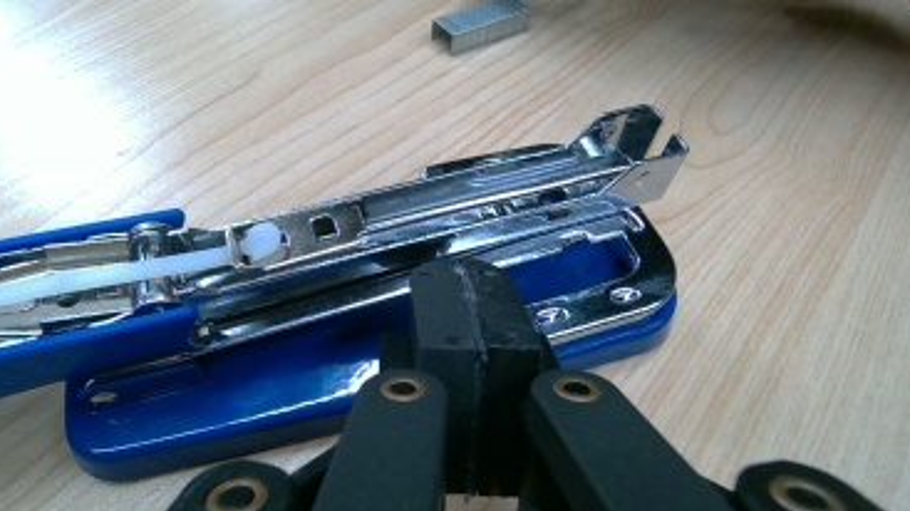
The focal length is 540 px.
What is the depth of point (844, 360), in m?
0.126
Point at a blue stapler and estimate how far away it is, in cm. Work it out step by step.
Location: (207, 328)
Edges: (267, 218), (312, 434)
Size in pixels = sqrt((312 - 267)^2 + (434 - 218)^2) = 221 px
Physical size ≈ 4.3 cm
Distance = focal length * physical size / size in pixels = 540 * 4.3 / 221 = 10.5 cm
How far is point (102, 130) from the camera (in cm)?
16.2
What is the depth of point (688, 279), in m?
0.138
